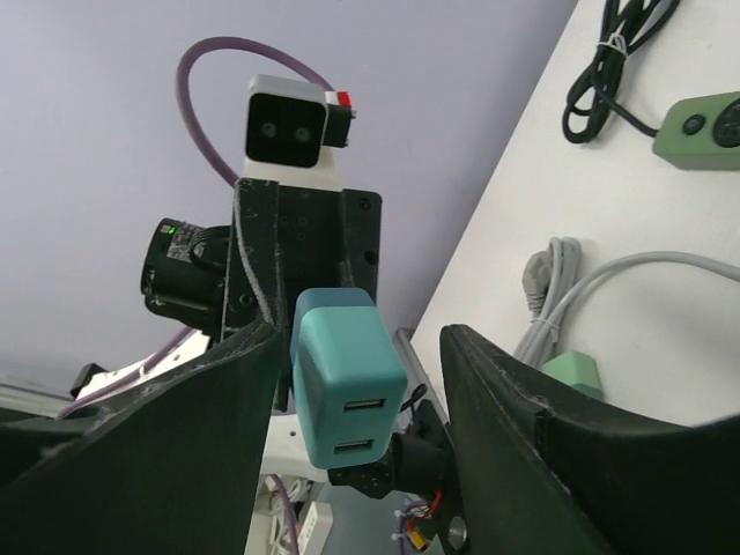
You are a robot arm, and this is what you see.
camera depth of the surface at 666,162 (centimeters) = 37.8
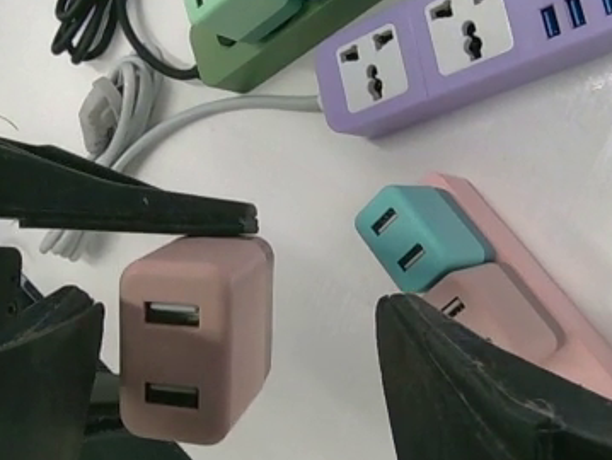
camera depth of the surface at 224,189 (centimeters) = 42.0
